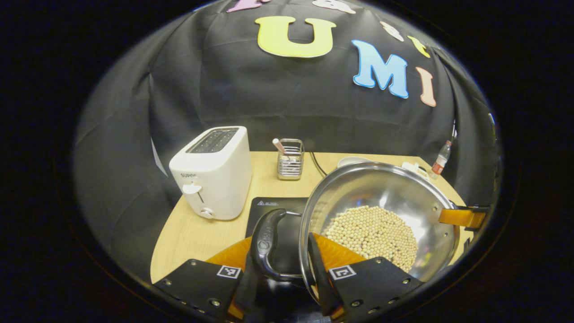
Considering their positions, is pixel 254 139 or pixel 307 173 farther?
pixel 254 139

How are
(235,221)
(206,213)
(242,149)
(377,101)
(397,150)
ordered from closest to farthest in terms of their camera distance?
(206,213) → (235,221) → (242,149) → (377,101) → (397,150)

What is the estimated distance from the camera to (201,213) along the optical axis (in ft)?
0.823

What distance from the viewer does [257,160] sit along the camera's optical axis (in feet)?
1.800

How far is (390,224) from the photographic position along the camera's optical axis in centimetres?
17.9

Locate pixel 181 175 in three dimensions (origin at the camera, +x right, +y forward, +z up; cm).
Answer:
(-18.1, 19.8, -2.2)

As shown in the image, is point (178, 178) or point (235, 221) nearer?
point (178, 178)

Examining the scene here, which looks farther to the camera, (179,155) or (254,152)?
(254,152)

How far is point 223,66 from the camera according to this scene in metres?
0.382

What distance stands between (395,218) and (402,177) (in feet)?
0.284

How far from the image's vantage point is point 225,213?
0.270 m

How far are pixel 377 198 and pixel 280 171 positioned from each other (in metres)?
0.295

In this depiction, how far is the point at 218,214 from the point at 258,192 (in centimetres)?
14.5

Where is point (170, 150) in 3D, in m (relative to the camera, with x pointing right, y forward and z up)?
(-0.570, 0.525, 0.080)

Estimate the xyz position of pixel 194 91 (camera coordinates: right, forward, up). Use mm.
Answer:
(-371, 418, 332)

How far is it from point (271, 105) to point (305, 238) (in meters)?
0.524

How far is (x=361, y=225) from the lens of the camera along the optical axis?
0.611 feet

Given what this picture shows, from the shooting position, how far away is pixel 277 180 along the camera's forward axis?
17.62 inches

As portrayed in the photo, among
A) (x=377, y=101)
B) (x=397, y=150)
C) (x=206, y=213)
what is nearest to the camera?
(x=206, y=213)

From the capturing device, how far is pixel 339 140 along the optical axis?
62.5 centimetres

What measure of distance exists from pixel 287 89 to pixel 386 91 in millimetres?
482

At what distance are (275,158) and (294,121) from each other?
7.36 inches

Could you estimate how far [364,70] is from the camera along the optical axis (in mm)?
425
